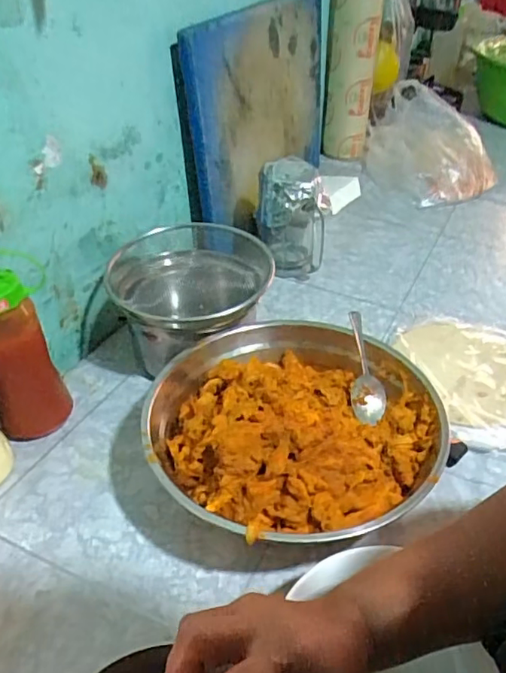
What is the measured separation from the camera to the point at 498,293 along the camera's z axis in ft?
2.787

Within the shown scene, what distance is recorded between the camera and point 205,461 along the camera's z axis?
49.2 cm

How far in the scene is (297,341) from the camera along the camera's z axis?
2.120 feet

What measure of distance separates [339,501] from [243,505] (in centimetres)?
8.4

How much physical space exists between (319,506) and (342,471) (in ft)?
0.122

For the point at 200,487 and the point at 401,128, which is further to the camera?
the point at 401,128

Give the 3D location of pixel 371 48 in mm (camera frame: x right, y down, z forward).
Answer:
(240, -568, 1123)

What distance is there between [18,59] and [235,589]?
0.516 metres

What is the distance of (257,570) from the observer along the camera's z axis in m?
0.481

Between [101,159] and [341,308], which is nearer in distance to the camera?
[101,159]

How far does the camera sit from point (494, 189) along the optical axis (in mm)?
1131

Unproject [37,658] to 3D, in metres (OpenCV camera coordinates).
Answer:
(-0.166, 0.251, 0.420)

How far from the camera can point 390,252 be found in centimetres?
94.2

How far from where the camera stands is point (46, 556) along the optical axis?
0.499 metres

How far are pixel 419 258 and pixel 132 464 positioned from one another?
0.597 meters

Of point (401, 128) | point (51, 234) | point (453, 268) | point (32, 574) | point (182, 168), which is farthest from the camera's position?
point (401, 128)

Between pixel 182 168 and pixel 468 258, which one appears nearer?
pixel 182 168

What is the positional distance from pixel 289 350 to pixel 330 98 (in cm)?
73.4

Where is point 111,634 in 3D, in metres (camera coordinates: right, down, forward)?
(-0.114, 0.243, 0.436)

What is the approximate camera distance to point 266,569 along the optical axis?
1.577ft

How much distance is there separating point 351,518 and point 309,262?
49.5 centimetres

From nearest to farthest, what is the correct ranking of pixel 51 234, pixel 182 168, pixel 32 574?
pixel 32 574 → pixel 51 234 → pixel 182 168

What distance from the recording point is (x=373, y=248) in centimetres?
94.8
